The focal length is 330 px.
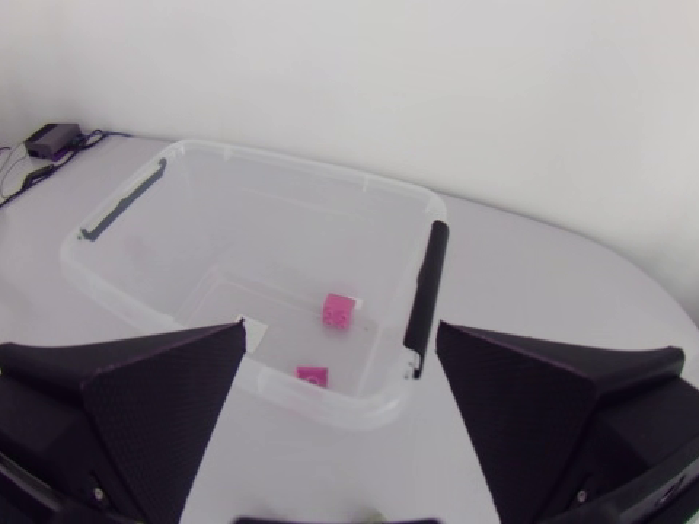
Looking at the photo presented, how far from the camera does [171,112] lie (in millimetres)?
599

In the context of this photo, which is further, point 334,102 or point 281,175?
point 334,102

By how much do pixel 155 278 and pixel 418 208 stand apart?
287 millimetres

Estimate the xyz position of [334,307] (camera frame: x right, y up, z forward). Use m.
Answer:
(-0.016, -0.050, 0.357)

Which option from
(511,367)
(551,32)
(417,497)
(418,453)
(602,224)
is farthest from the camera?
(602,224)

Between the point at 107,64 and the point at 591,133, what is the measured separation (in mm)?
1017

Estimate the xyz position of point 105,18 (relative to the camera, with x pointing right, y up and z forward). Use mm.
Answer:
(-550, 540, 432)

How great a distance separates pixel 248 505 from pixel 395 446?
0.506 ft

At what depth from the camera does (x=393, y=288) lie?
13.21 inches

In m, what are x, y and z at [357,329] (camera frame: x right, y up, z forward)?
(0.009, -0.078, 0.375)

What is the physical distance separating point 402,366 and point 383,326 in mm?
215

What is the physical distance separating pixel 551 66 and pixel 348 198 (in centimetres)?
37.4

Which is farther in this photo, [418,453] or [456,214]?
[456,214]

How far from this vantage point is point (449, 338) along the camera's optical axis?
9.7 centimetres

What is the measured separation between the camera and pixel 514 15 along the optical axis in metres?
0.317

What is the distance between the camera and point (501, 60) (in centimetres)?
37.4

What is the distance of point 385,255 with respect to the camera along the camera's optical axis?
1.021ft

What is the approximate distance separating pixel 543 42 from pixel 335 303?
0.455 metres

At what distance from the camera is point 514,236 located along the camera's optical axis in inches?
19.60

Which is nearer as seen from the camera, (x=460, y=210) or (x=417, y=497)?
(x=417, y=497)

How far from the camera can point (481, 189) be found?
1.778ft

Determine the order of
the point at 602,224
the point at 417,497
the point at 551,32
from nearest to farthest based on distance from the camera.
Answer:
the point at 417,497, the point at 551,32, the point at 602,224

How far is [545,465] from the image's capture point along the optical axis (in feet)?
0.159
